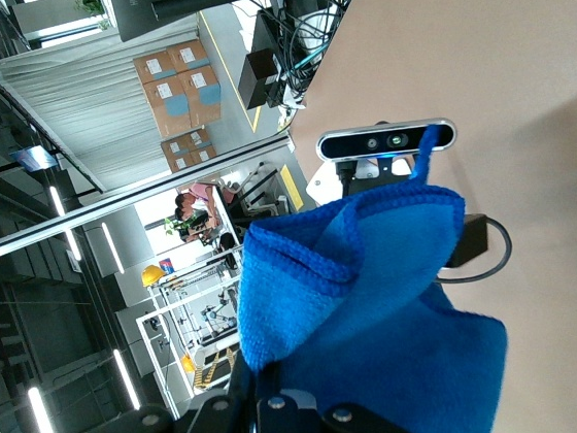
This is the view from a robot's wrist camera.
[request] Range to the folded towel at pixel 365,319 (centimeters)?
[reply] 15 cm.
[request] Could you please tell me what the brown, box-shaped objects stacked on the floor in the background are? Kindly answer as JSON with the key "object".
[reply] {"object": "cardboard boxes"}
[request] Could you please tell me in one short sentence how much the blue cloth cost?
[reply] I can't tell the cloth's price from the photo.
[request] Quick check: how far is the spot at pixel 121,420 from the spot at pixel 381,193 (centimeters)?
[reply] 12 cm.
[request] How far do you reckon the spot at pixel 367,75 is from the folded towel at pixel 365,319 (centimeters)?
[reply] 74 cm.
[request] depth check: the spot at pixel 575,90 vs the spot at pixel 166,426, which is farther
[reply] The spot at pixel 575,90.
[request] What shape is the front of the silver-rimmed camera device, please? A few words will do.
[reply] A long, rounded bar
